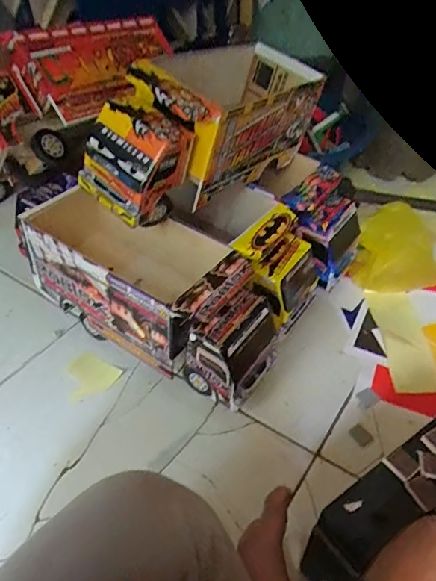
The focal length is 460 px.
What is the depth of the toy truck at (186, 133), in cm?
60.8
